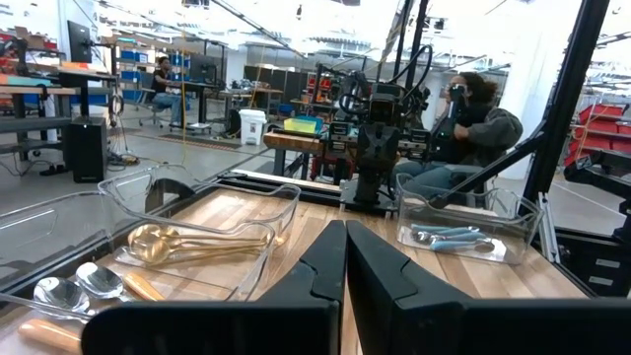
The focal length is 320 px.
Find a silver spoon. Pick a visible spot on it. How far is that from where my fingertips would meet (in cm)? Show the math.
Where the fingertips would meet: at (347, 235), depth: about 11.0 cm
Silver spoon: at (100, 280), depth: about 37.0 cm
Forward = object depth - fingertip depth = 37.0 - 11.0 = 26.0 cm
Right of the fingertips: about -26.5 cm
Down from the fingertips: about 9.9 cm
Distance = sqrt(forward^2 + right^2 + down^2) = sqrt(26.0^2 + (-26.5)^2 + 9.9^2) = 38.4 cm
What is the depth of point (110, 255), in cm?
43.5
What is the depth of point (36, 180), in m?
2.905
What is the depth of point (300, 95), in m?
5.249
